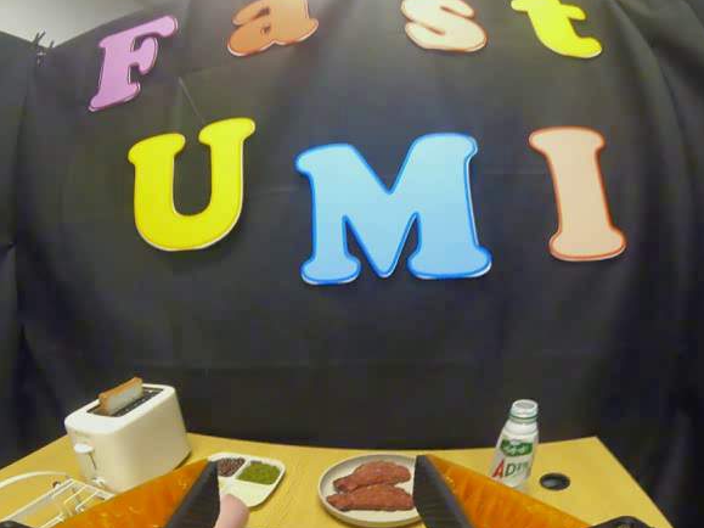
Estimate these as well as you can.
Query: How far back from the lens is the spot at (x=348, y=411)?
Result: around 0.706 metres
Query: How far away does the spot at (x=303, y=397) sit from the point where this was shot?
Result: around 0.716 metres
Query: Find the depth of the spot at (x=260, y=183).
Result: around 0.768 metres
Query: The spot at (x=139, y=462) or the spot at (x=561, y=113), which one's closer?
Result: the spot at (x=139, y=462)
